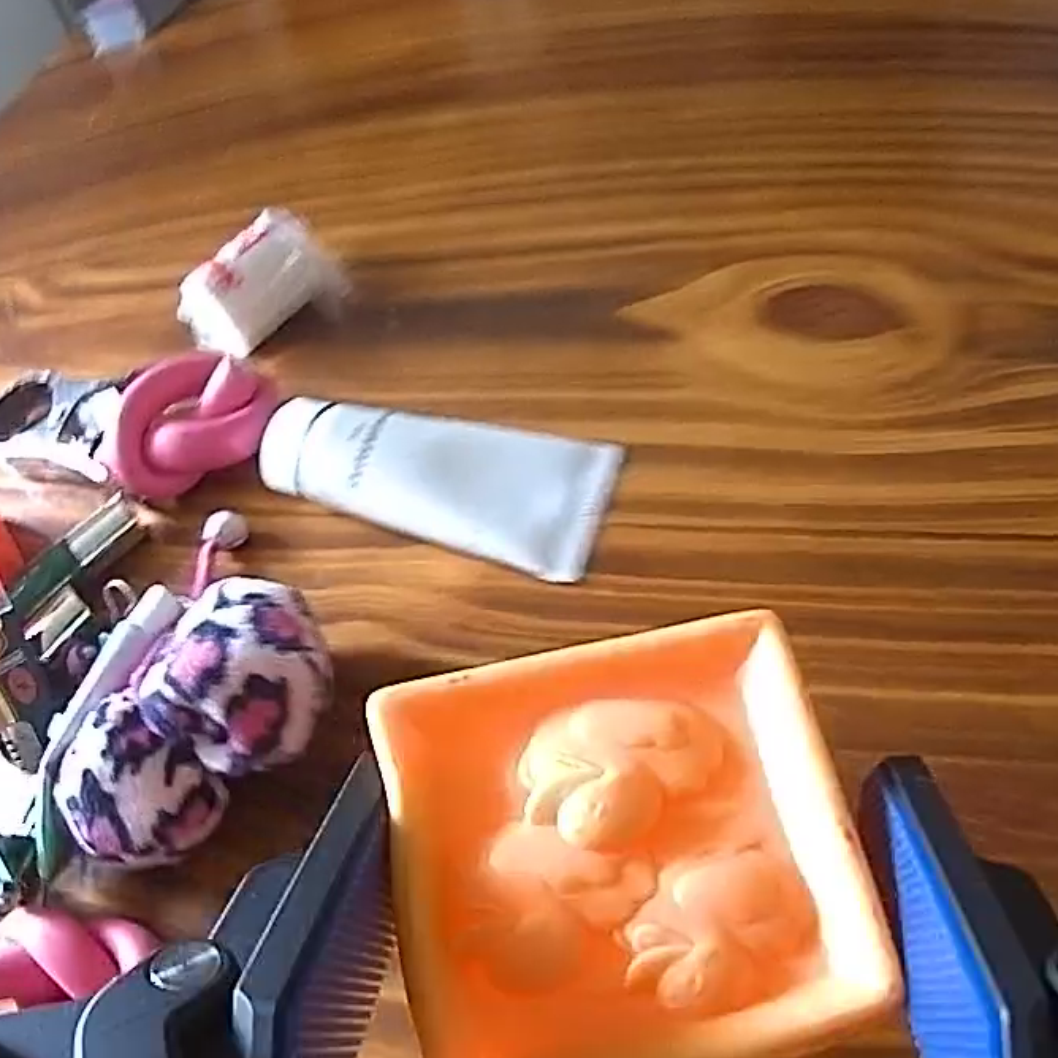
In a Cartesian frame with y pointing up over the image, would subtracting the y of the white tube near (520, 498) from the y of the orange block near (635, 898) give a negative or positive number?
negative
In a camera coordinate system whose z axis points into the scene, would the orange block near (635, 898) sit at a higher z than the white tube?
no
